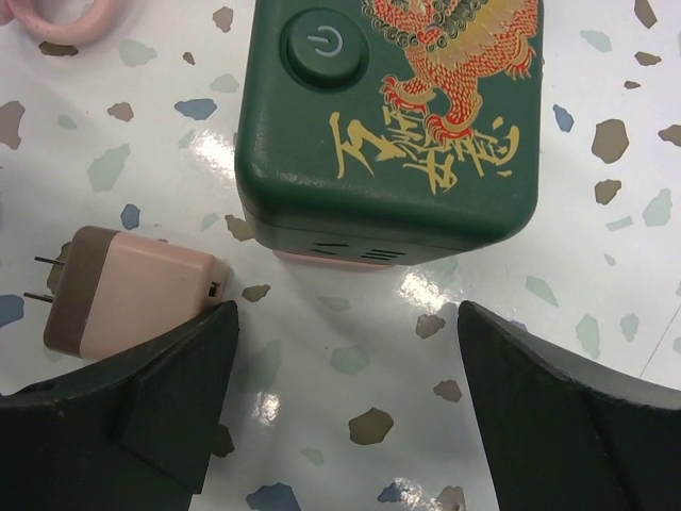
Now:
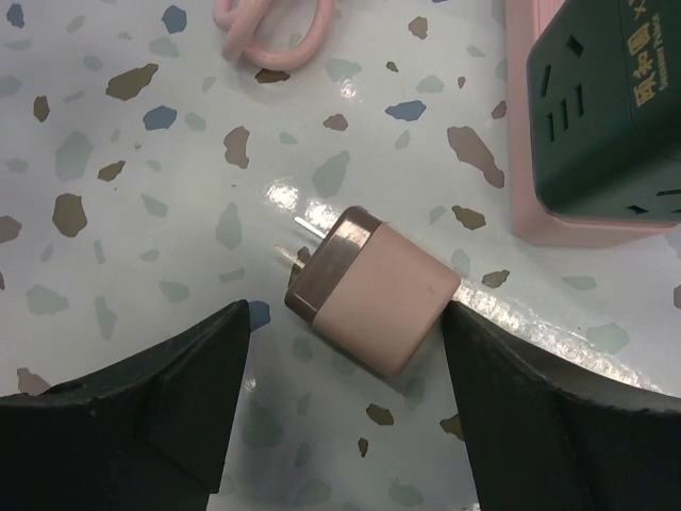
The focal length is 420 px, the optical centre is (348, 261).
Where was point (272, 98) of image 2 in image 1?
[56, 74]
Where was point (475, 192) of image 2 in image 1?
hidden
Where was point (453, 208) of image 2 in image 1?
[226, 217]
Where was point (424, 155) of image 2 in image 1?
[205, 158]
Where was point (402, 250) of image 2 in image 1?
[131, 263]
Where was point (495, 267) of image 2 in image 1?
[257, 281]
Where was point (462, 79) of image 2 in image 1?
hidden
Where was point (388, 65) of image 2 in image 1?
[185, 56]
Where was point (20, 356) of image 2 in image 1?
out of view
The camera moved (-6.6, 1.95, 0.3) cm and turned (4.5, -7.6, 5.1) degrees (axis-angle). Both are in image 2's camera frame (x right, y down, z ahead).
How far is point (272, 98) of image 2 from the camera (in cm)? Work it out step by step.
In image 1: (56, 74)
Lens distortion: small
With the camera's turn undone = (56, 74) rotated by (-4.5, 7.6, -5.1) degrees = (126, 146)
Shift in x = 126 - 272 = -146 px
Pixels from centre = 126 - 348 = -222 px
Depth = (focal length · move right - pixels from centre · move ahead) / shift = (420 · (-6.6) - (-222) · 0.3) / (-146) = (-2772 - (-66.6)) / (-146) = -2705.4 / (-146) = 18.5 cm
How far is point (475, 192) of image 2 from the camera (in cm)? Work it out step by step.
In image 1: hidden, so can't triangulate
Depth by eye ≈ 16.1 cm
